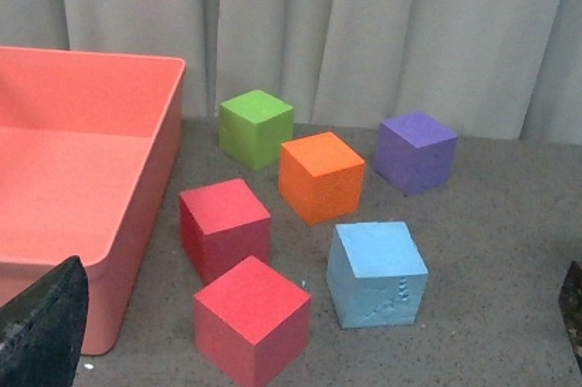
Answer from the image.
To be level with the pink cube located at column 250, row 315, the gripper must still advance 204 mm.
The planar move that aligns the end effector with the pink cube located at column 250, row 315 is 21 mm left and 205 mm down.
